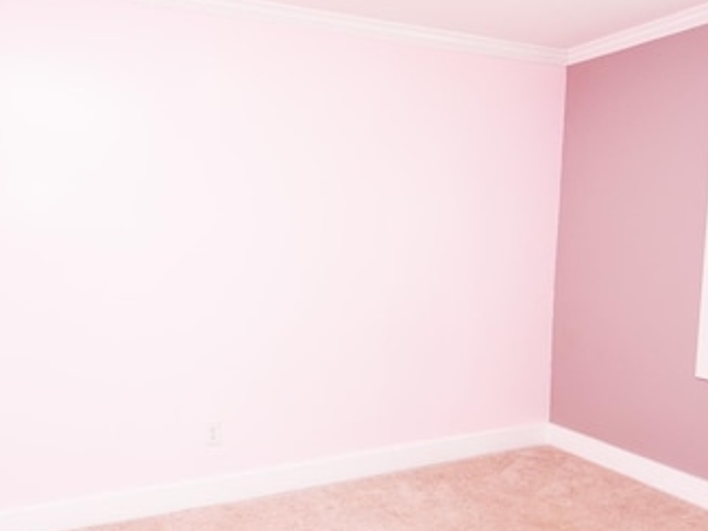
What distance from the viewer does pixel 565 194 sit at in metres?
3.94

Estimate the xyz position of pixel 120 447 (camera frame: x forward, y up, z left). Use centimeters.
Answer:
(277, -84, 108)

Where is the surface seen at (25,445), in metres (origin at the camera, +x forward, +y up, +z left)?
(2.58, -0.78, 1.43)

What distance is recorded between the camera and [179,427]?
9.53 feet

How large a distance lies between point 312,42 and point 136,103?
926 millimetres

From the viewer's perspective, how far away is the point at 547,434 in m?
3.98

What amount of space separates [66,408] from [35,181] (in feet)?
3.22

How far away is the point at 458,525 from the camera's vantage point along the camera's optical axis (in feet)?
9.35

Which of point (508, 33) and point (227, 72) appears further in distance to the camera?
point (508, 33)

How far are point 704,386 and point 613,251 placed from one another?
86 cm

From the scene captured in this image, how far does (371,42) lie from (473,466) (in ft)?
7.78

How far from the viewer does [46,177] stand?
2.59 metres

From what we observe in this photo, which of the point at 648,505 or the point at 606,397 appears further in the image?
the point at 606,397

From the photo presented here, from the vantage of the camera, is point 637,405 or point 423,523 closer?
point 423,523

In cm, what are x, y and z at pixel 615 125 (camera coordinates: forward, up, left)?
(362, 75, -141)

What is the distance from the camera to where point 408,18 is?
10.7 feet

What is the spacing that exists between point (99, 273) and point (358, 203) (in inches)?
52.9

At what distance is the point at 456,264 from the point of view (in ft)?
12.0

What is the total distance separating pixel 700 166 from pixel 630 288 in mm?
708

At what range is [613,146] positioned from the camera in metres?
3.64

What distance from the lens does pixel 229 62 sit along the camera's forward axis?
116 inches
